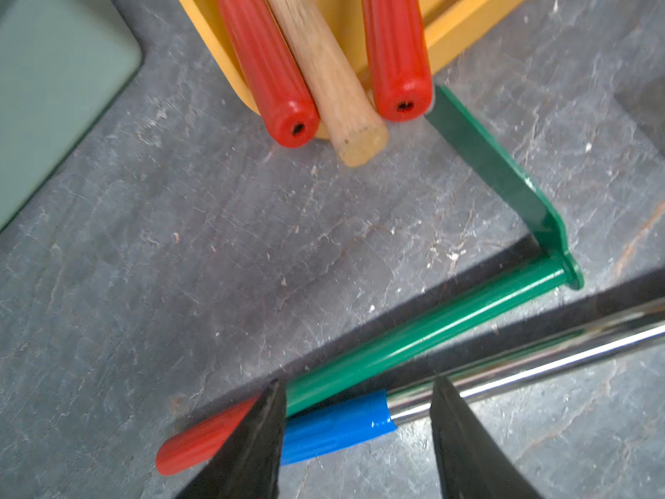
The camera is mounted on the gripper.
which farther the tabletop at x=171, y=258 vs the red-gripped handles at x=264, y=65:
the tabletop
3D distance between the red-gripped handles at x=264, y=65 and the tabletop at x=171, y=258:
198 millimetres
distance the small hoe at x=428, y=333 to point x=592, y=406:
118 millimetres
straight-line distance point x=188, y=137 to point x=431, y=180:
217 millimetres
distance camera to the small hoe at x=428, y=333:
181 millimetres
front-most of point x=29, y=316, point x=188, y=137:
point x=188, y=137
point x=431, y=180 camera depth:
202 millimetres
depth of point x=592, y=406:
173 millimetres
